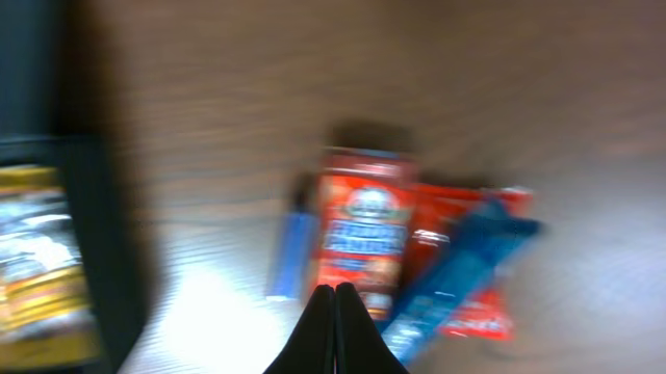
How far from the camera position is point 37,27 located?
0.22 m

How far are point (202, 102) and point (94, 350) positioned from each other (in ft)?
0.67

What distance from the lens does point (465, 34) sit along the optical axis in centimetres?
30.2

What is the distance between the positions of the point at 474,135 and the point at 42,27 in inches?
13.57

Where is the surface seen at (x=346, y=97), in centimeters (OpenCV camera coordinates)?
(1.4, -7.8, 29.7)

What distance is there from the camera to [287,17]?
0.28m

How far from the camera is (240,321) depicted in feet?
1.06

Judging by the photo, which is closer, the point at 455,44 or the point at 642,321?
the point at 455,44

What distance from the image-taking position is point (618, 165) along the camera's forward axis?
0.35m

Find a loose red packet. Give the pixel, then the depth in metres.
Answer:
(363, 234), 0.279 metres

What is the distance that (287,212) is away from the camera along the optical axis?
31.0cm

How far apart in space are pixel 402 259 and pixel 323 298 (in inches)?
10.36

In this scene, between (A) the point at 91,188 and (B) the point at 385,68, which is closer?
(A) the point at 91,188

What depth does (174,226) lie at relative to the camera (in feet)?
0.98

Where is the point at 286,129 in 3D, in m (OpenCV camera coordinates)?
(-0.038, -0.049, 0.295)

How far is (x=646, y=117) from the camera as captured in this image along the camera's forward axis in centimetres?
34.5

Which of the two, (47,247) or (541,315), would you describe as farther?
(541,315)

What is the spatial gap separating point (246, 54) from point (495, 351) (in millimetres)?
403
